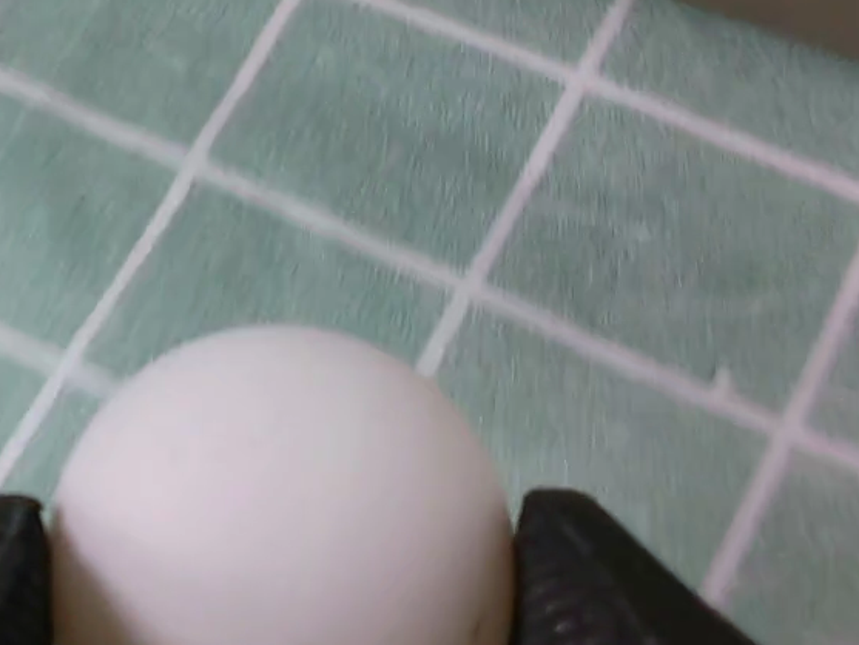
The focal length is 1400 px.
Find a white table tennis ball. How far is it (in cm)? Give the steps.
Position in the image: (281, 523)
Edge pixels: (54, 547), (511, 547)
Size in the image = 511 - 54 = 457 px
Physical size ≈ 3.5 cm
Depth = focal length × physical size / size in the image = 1400 × 3.5 / 457 = 10.7 cm
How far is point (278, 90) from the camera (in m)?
0.210
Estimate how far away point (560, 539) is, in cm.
10.4
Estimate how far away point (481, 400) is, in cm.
18.9
